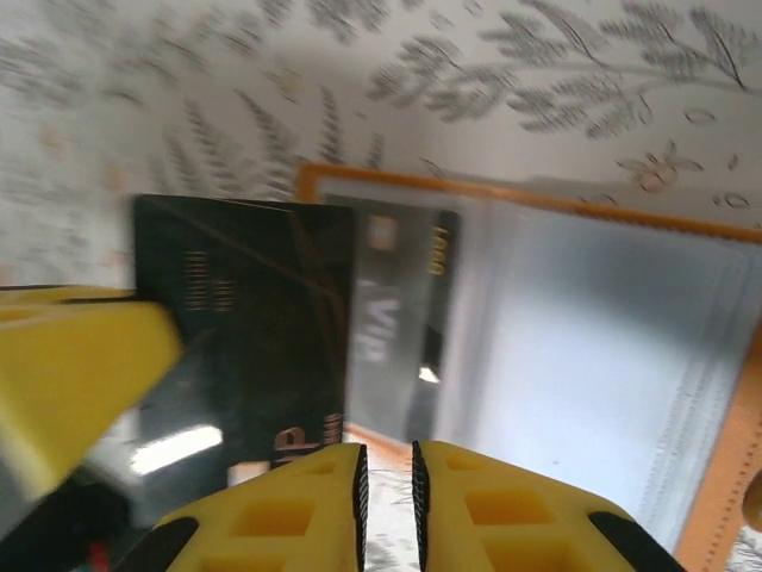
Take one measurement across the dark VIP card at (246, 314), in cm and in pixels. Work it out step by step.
Physical size ≈ 7.0 cm
Opposite edges: (244, 202), (250, 461)
Apparent size = √((250 - 244)² + (461 - 202)²) = 259 px
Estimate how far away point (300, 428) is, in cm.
13.0
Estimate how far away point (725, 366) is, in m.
0.114
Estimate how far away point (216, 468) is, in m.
0.124
